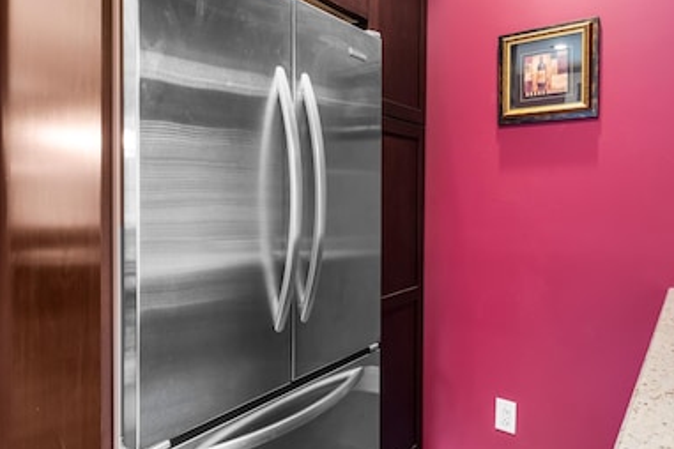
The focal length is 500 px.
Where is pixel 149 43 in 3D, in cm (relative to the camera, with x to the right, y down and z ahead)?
(-35, -34, 92)

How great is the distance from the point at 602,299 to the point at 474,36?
1092 mm

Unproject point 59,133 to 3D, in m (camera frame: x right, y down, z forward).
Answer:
(-0.62, -0.20, 1.11)

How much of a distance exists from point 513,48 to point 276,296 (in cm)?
132

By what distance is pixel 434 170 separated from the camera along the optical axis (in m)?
2.10

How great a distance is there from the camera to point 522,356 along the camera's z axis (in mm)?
1904

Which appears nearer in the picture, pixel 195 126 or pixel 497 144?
pixel 195 126

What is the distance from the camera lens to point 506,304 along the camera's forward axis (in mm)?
1935

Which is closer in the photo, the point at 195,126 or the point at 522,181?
the point at 195,126

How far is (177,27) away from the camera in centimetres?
97

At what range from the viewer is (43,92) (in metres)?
1.17

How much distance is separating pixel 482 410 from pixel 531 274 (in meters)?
0.59

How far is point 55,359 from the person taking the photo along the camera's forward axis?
1.14 meters

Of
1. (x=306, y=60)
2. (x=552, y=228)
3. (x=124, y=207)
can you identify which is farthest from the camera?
(x=552, y=228)

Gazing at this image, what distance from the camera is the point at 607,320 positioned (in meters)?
1.73

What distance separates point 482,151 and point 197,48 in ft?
4.22

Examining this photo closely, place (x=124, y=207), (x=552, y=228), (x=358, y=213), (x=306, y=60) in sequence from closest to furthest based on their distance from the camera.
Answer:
(x=124, y=207) < (x=306, y=60) < (x=358, y=213) < (x=552, y=228)

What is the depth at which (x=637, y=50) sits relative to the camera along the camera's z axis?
164 centimetres

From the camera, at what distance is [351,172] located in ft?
4.91

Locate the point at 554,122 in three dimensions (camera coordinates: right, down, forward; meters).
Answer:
(0.79, -0.37, 1.80)

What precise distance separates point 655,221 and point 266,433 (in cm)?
138

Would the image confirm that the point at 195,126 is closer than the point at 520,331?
Yes

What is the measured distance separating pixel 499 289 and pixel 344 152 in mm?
909
